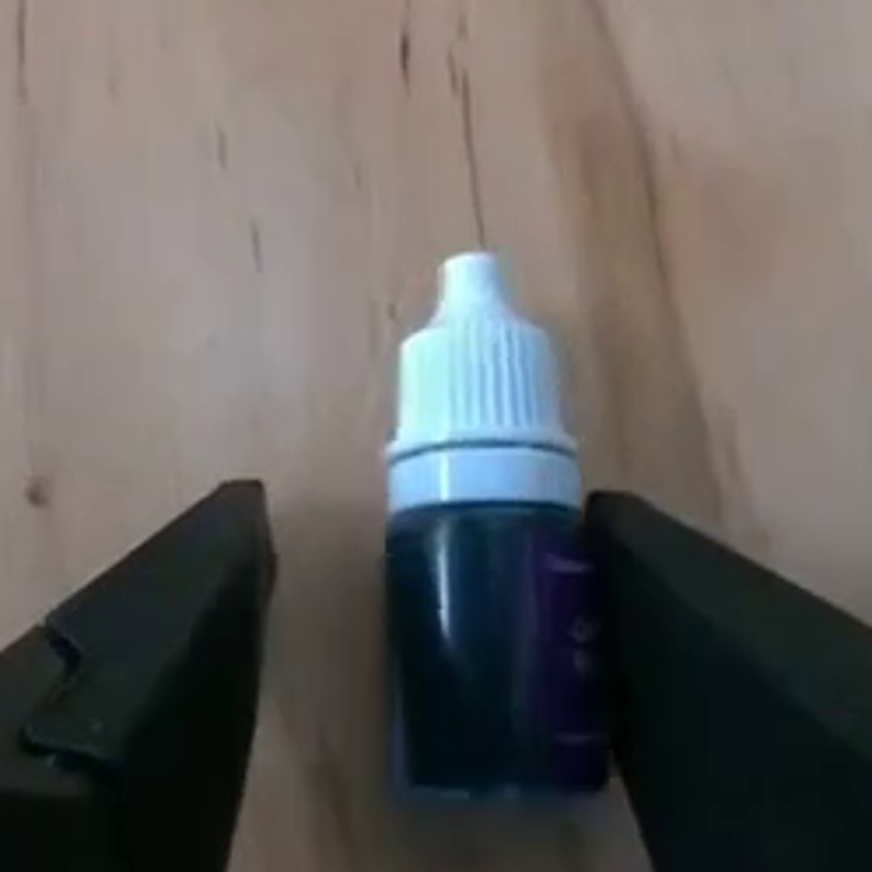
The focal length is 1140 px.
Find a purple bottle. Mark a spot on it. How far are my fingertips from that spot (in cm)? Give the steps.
Where the fingertips would meet: pixel (442, 552), depth ≈ 11.0 cm
Purple bottle: pixel (488, 569), depth ≈ 8.3 cm
Forward = object depth − fingertip depth = 8.3 − 11.0 = -2.7 cm
Right of the fingertips ≈ 0.1 cm
Down from the fingertips ≈ -0.3 cm
Total distance = √(forward² + right² + down²) = √((-2.7)² + 0.1² + (-0.3)²) = 2.7 cm
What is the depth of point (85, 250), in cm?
10.3
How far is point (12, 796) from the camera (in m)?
0.04
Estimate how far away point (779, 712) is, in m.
0.07
